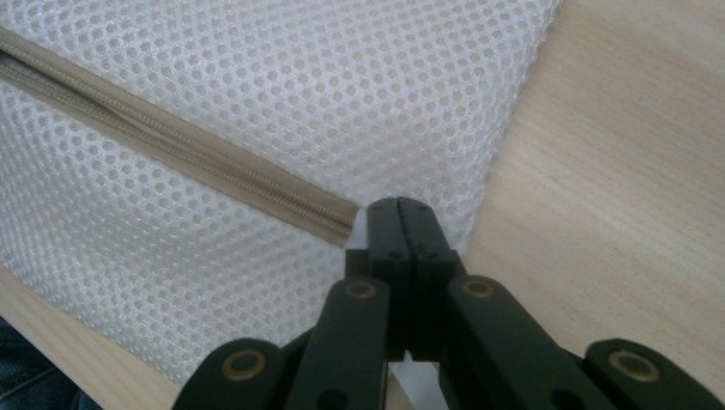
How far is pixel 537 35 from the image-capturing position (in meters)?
0.113

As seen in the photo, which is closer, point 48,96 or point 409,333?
point 409,333

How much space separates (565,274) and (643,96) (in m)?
0.057

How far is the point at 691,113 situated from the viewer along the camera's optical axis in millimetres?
106

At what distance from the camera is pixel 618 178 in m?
0.108

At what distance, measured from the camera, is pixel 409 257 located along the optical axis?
0.071m

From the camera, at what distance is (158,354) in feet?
0.379

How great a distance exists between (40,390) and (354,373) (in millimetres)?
244

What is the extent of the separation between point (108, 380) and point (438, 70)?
144 millimetres

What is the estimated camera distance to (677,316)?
10.5cm

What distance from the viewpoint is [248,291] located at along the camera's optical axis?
9.8 centimetres

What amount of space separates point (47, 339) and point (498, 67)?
176mm

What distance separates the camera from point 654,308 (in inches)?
4.15

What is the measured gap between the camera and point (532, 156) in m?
0.112

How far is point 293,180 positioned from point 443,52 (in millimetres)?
56

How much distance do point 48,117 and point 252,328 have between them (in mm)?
92

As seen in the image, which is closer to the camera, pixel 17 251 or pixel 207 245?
pixel 207 245

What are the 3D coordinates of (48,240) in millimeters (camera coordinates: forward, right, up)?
(124, -105, -12)

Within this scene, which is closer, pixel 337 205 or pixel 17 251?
pixel 337 205

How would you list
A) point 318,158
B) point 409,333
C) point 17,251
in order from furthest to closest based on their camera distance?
point 17,251 → point 318,158 → point 409,333

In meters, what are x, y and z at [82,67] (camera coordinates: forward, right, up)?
(0.114, -0.086, 0.042)

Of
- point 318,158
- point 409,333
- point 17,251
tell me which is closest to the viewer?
point 409,333

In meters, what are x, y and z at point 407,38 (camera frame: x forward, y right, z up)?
(0.107, 0.013, 0.048)
